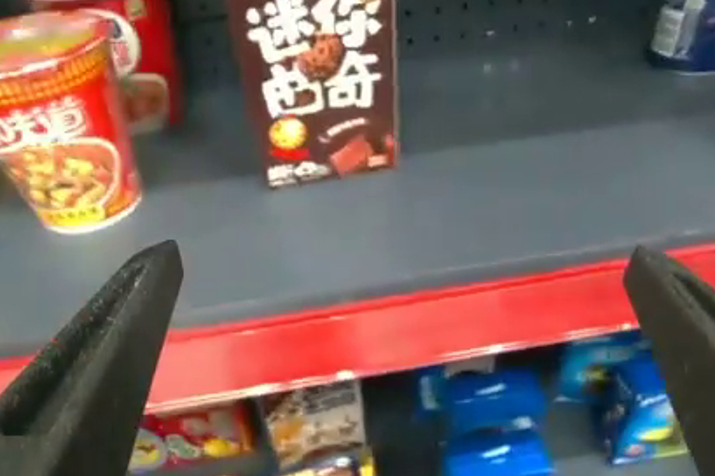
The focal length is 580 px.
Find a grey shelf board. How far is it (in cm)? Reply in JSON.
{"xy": [581, 154], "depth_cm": 38.5}
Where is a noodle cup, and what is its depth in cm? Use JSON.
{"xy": [27, 76], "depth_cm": 27.1}
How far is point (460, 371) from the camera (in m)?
0.619
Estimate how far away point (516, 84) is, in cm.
46.4
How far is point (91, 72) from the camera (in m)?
0.294
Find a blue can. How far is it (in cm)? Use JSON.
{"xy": [710, 2], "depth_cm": 41.8}
